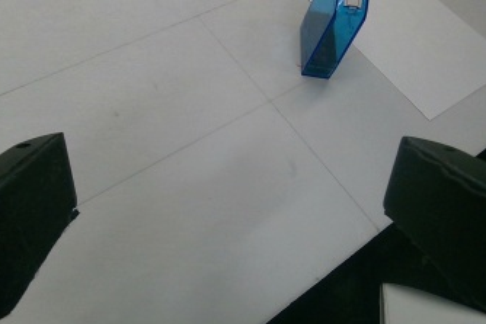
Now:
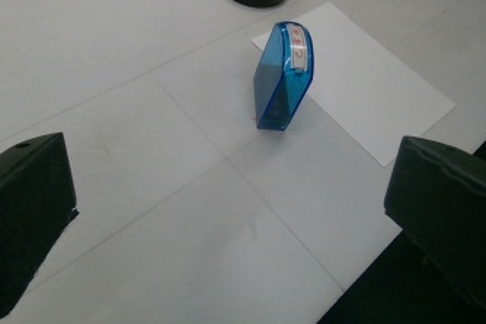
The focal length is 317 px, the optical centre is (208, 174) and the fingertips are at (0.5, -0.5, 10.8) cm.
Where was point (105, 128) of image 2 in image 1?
[154, 65]
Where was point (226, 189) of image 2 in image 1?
[268, 129]
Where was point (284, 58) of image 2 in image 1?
[337, 2]
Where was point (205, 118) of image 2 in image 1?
[251, 62]
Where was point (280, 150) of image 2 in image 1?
[323, 97]
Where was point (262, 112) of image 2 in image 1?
[308, 58]
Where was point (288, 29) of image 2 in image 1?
out of view
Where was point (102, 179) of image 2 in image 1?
[150, 111]
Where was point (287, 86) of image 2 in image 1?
[337, 27]
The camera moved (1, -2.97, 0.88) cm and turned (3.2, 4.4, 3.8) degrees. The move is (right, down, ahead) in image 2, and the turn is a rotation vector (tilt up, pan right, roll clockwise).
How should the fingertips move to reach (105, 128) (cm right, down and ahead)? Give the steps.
Match in image 1: (154, 65)
Lens distortion: small
Without the rotation = (154, 65) rotated by (-3.2, -4.4, -3.8) degrees = (123, 87)
Shift in y = 87 - 128 = -41 px
Pixels from centre = 87 - 174 = -87 px
Depth = (focal length × move down - pixels from centre × move ahead) / shift = (317 × (-2.97) - (-87) × 0.88) / (-41) = (-941.49 - (-76.56)) / (-41) = -864.93 / (-41) = 21.1 cm
Right of the camera = (x - centre x) × depth / focal length = (105 - 208) × 21.1 / 317 = -6.9 cm
Down from the camera = (y - centre y) × depth / focal length = (128 - 174) × 21.1 / 317 = -3.1 cm
From the fingertips = (right, down, depth) - fingertips = (-6.9, -3.1, 21.1) - (0.5, -0.5, 10.8) = (-7.4, -2.6, 10.3) cm
Is that point where the fingertips would close? no
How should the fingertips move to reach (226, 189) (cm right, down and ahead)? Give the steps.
Match in image 1: (268, 129)
Lens distortion: small
Without the rotation = (268, 129) rotated by (-3.2, -4.4, -3.8) degrees = (240, 144)
Shift in y = 144 - 189 = -45 px
Pixels from centre = 144 - 174 = -30 px
Depth = (focal length × move down - pixels from centre × move ahead) / shift = (317 × (-2.97) - (-30) × 0.88) / (-45) = (-941.49 - (-26.4)) / (-45) = -915.09 / (-45) = 20.3 cm
Right of the camera = (x - centre x) × depth / focal length = (226 - 208) × 20.3 / 317 = 1.2 cm
Down from the camera = (y - centre y) × depth / focal length = (189 - 174) × 20.3 / 317 = 1.0 cm
From the fingertips = (right, down, depth) - fingertips = (1.2, 1.0, 20.3) - (0.5, -0.5, 10.8) = (0.7, 1.5, 9.5) cm
Is that point where the fingertips would close? no
